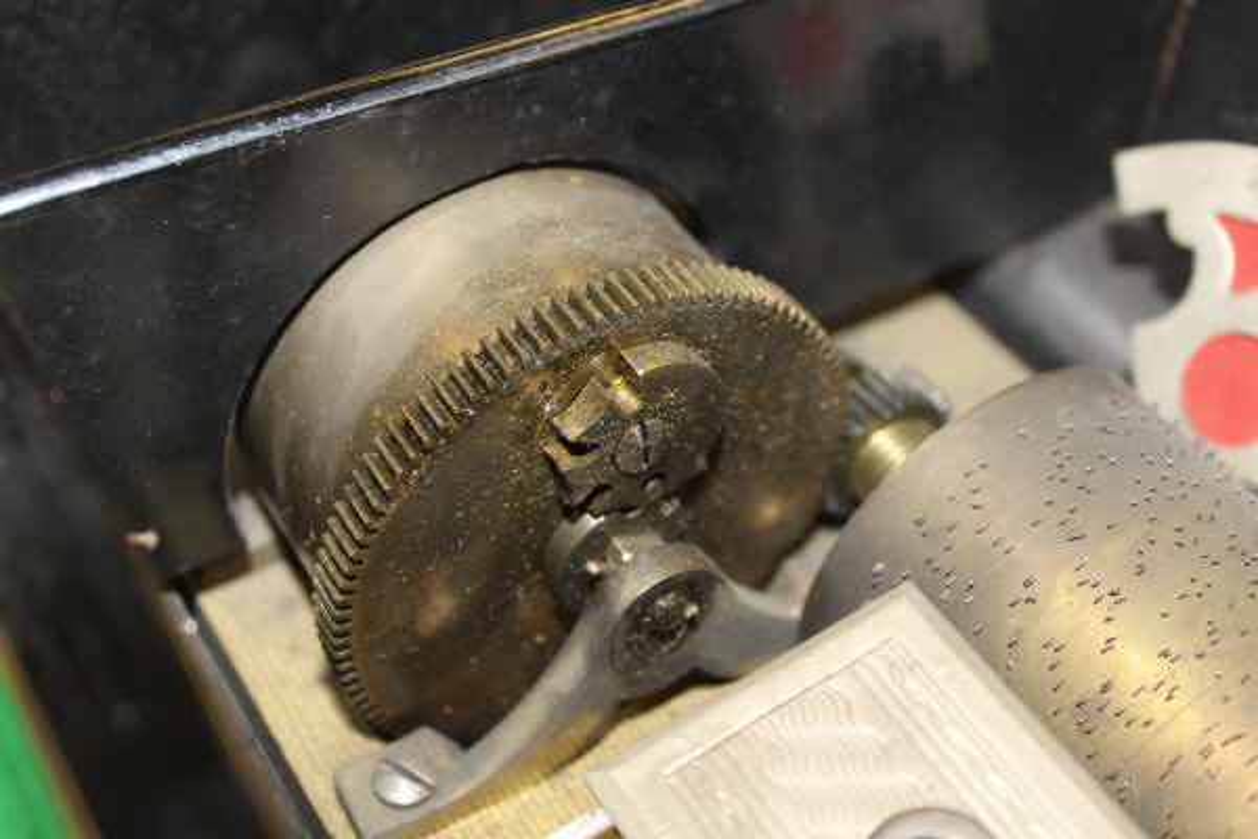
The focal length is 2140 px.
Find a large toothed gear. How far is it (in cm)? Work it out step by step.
Pixel: (525, 431)
Edge pixels: (302, 556), (776, 288)
Apparent span = sqrt((776 - 302)^2 + (556 - 288)^2) = 545 px
Physical span ≈ 6.8 cm
Depth = focal length * physical span / apparent span = 2140 * 6.8 / 545 = 26.7 cm
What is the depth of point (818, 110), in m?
0.300
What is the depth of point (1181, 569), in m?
0.248
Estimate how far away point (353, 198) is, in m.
0.270
